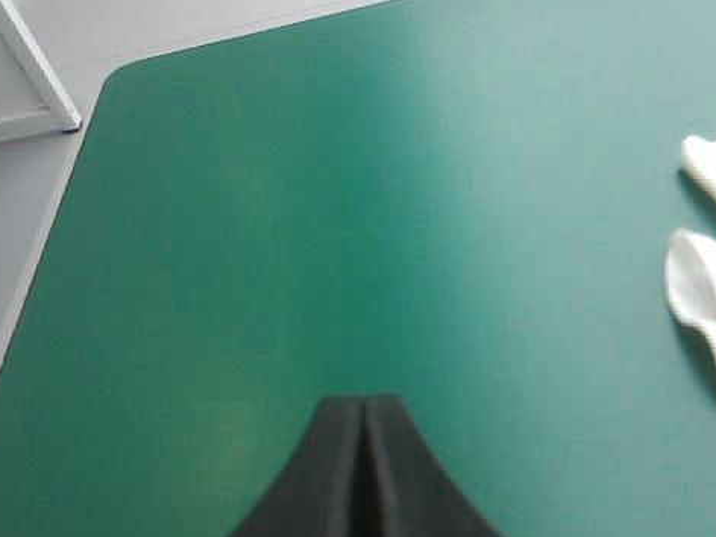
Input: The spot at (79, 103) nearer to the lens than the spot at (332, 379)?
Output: no
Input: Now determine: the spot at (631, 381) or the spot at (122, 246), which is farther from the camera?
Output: The more distant is the spot at (122, 246).
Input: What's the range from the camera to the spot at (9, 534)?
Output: Depth: 403 millimetres.
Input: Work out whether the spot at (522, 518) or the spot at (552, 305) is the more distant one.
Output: The more distant is the spot at (552, 305).
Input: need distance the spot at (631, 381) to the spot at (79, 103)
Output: Approximately 2232 millimetres.
